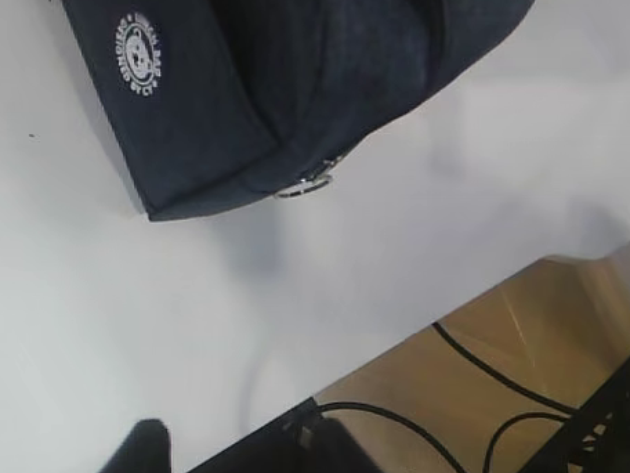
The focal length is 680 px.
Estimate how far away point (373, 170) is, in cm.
40.6
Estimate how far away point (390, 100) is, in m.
0.238
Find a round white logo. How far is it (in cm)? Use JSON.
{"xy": [137, 42], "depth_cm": 28.1}
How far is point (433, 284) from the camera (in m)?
0.416
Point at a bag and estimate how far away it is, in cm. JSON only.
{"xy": [238, 86], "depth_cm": 24.9}
